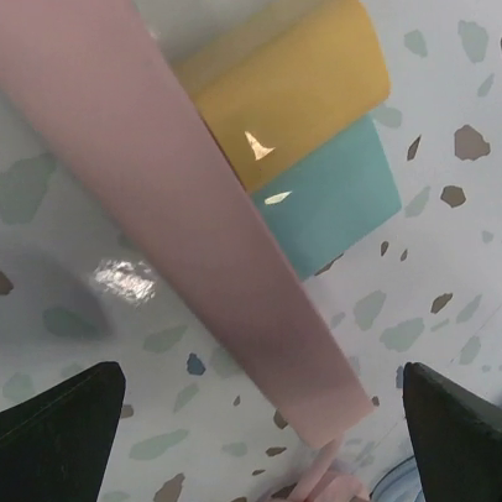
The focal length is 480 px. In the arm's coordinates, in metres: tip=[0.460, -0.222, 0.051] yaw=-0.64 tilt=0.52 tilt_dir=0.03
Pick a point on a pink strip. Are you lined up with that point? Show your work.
Pink strip: pixel (74, 57)
Spot straight below the gripper: (260, 372)
Gap right in the picture ≈ -0.036 m
Gap up in the picture ≈ 0.089 m
Picture right, in the arm's axes = (cos(yaw), sin(yaw)) = (cos(-0.64), sin(-0.64)) = (0.802, -0.597)
Picture up, in the arm's axes = (-sin(yaw), cos(yaw)) = (0.597, 0.802)
Move = gap right · picture right + gap up · picture up = -0.036 · (0.802, -0.597) + 0.089 · (0.597, 0.802) = (0.024, 0.093) m
Goal = tip + move = (0.460, -0.222) + (0.024, 0.093) = (0.484, -0.129) m
Length of the move = √(0.024² + 0.093²) = 0.096 m
Lined up (within 0.02 m)? 0.096 ≥ 0.02, so no
